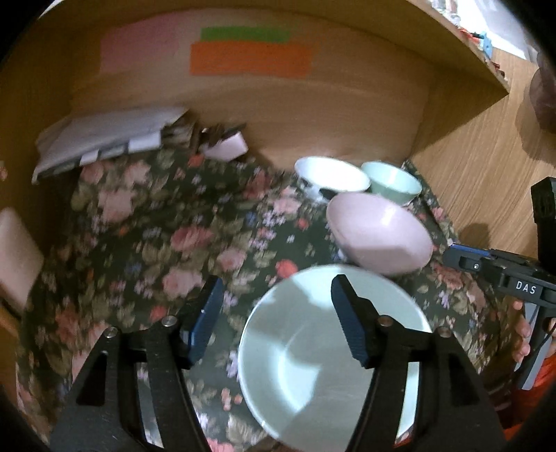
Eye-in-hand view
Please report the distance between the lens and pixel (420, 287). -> 23.9 cm.
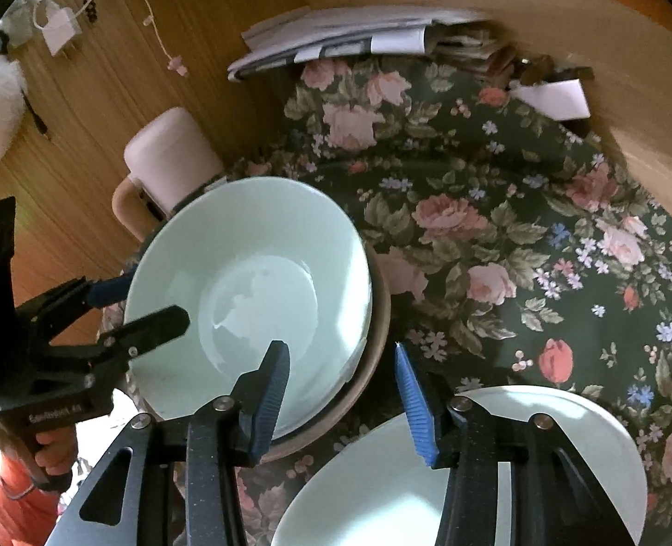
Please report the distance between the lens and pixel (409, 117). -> 20.1 cm.
